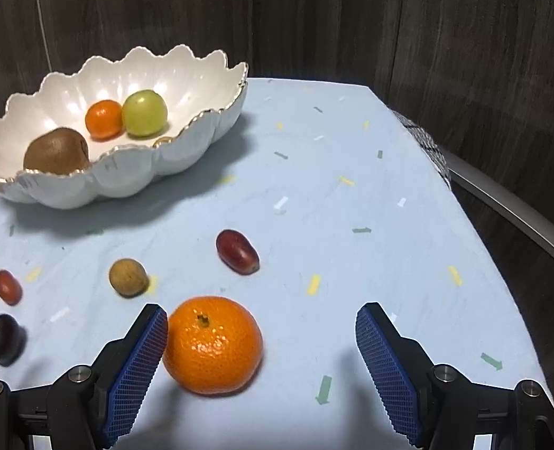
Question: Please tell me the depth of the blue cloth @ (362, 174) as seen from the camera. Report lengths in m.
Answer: About 0.272m.

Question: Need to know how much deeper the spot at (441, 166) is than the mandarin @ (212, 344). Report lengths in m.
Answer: By about 0.173m.

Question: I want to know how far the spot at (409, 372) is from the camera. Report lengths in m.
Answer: About 0.077m from the camera.

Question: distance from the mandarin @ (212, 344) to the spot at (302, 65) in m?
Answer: Around 0.575m.

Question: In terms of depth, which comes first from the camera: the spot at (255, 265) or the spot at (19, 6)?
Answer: Closer: the spot at (255, 265)

